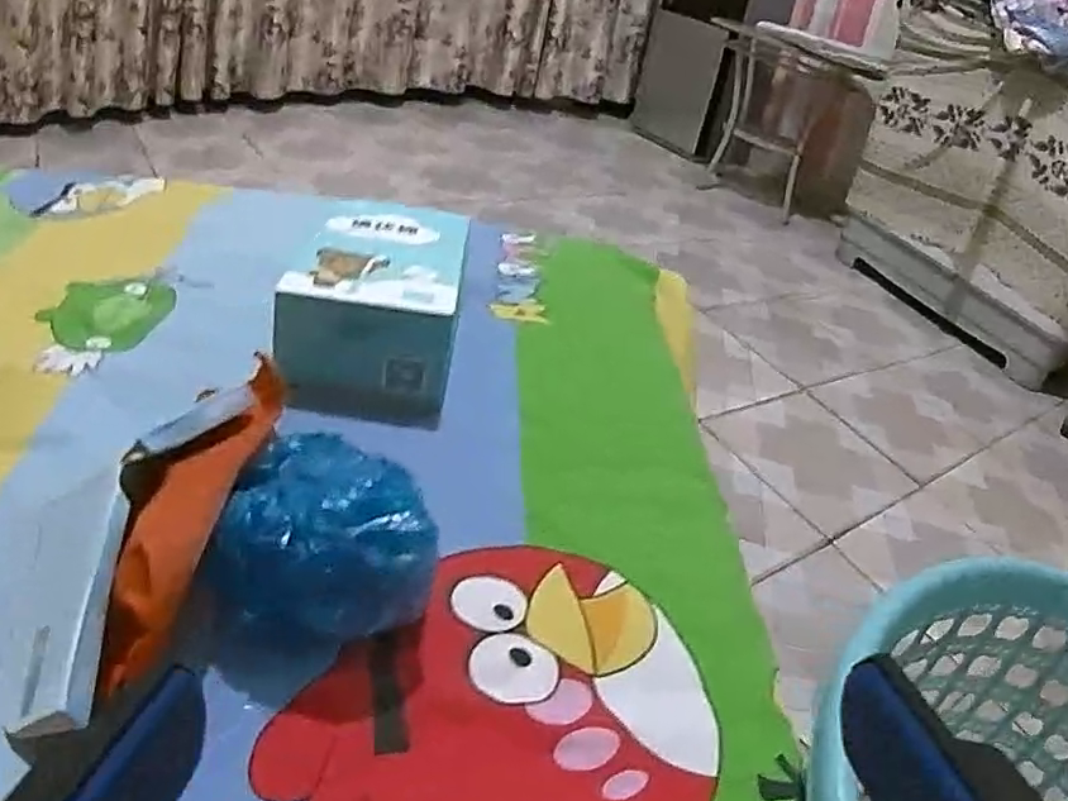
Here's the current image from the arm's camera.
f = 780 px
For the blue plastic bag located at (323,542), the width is 5.8 cm.
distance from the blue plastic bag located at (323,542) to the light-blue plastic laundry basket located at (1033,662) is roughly 30.7 cm
